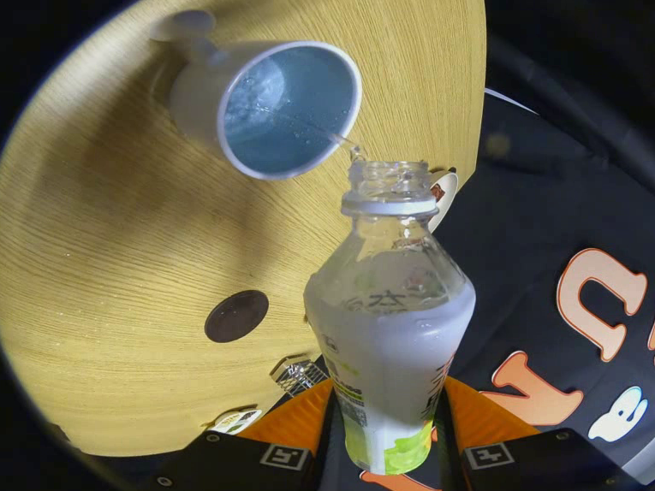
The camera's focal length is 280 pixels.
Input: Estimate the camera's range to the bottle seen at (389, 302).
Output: about 75mm
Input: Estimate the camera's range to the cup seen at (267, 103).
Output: about 174mm
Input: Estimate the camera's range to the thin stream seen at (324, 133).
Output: about 148mm
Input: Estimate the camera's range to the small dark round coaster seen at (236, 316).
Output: about 380mm
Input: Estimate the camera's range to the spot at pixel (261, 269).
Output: about 356mm
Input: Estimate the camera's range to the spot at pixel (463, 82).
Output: about 338mm
